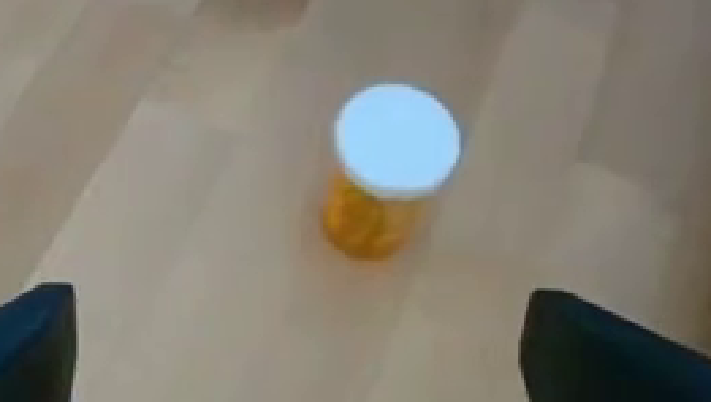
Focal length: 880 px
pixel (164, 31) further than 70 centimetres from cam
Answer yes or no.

No.

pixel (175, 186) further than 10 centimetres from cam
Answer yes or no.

Yes.

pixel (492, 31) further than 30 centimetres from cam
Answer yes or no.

Yes.

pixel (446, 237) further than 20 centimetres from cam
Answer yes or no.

Yes.

